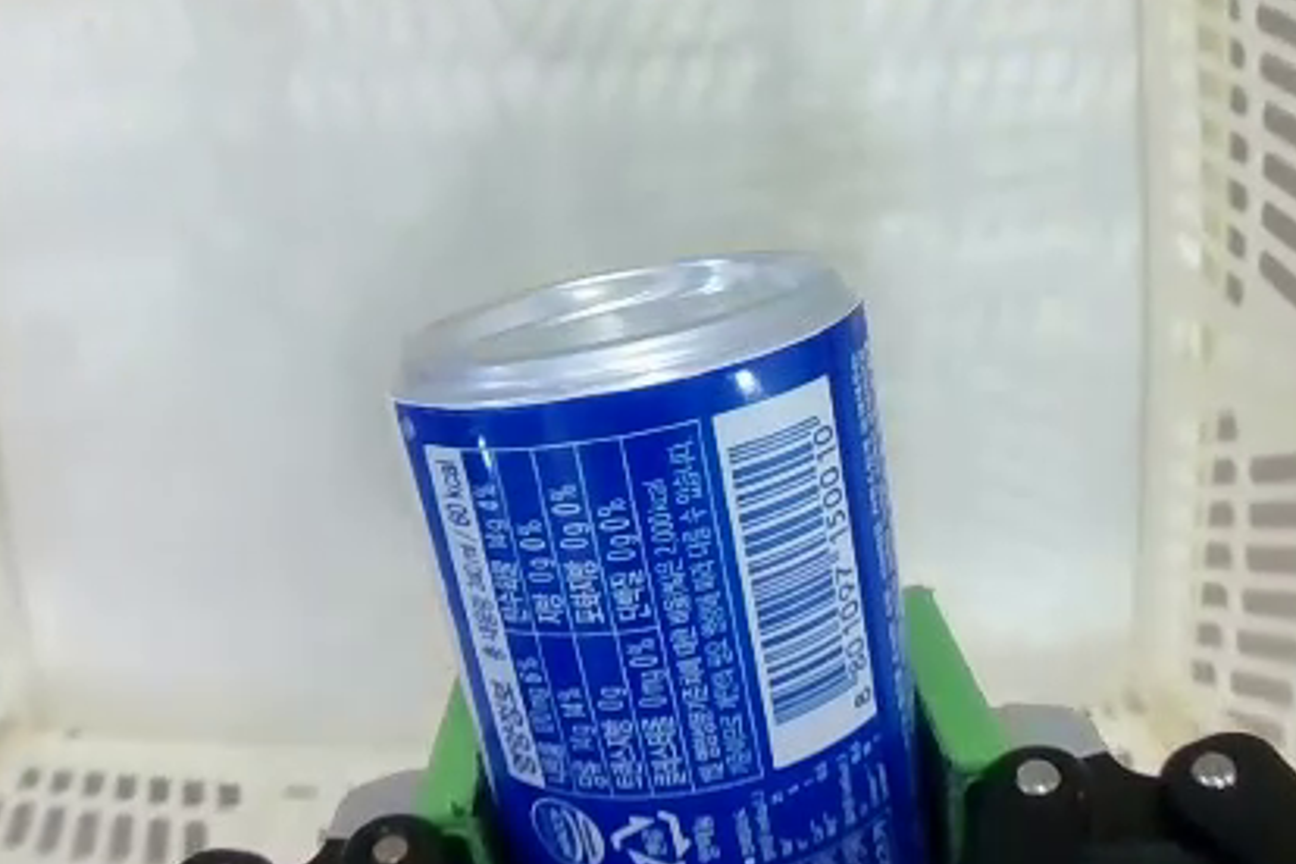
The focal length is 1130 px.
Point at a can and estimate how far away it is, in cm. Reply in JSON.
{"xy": [643, 442], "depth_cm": 10.1}
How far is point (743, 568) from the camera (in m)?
0.10
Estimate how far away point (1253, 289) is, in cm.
25.4
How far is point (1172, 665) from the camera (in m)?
0.29
